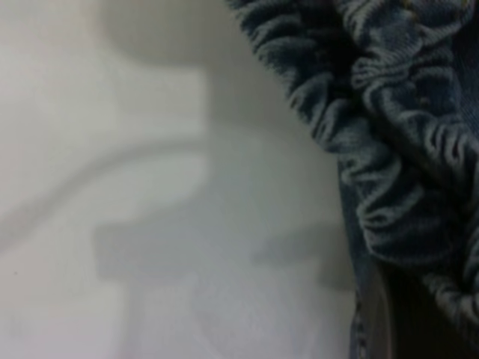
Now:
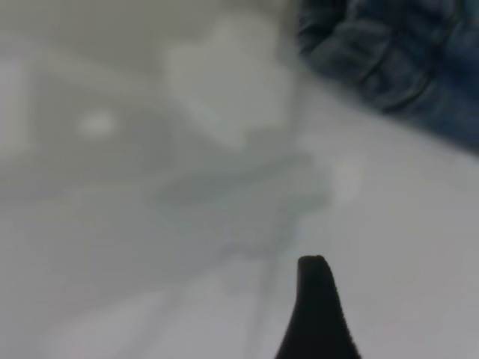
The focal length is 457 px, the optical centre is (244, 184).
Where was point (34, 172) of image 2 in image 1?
out of view
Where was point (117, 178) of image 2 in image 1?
out of view
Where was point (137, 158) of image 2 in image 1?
out of view
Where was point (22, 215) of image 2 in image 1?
out of view
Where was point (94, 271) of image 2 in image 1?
out of view
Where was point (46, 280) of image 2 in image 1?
out of view
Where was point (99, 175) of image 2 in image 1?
out of view
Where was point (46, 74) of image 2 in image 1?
out of view
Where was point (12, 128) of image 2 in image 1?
out of view
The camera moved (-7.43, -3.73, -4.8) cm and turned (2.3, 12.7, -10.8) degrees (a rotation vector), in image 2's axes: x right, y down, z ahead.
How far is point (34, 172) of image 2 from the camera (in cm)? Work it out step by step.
Match in image 1: out of view, so can't triangulate
Estimated depth ~ 14.9 cm
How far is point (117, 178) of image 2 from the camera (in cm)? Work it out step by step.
Match in image 1: out of view, so can't triangulate
Estimated depth ~ 15.7 cm
